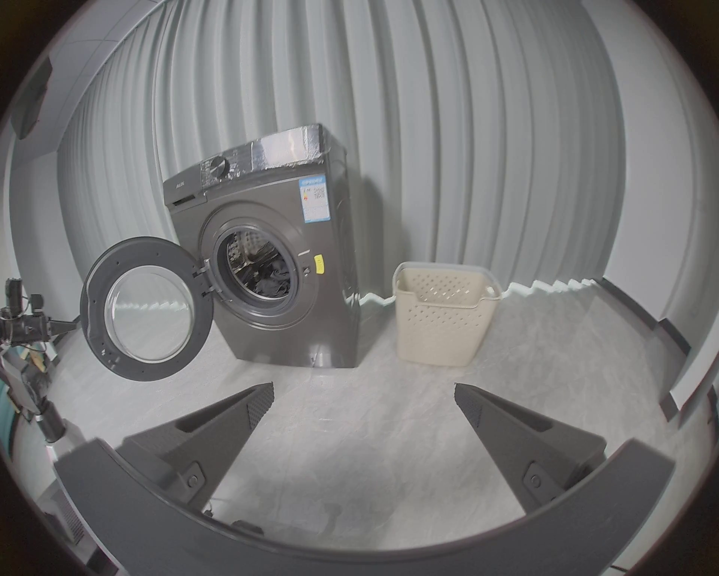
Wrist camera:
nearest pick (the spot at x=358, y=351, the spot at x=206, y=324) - the spot at x=206, y=324
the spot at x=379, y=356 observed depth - 84 cm
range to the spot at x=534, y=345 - 74 cm
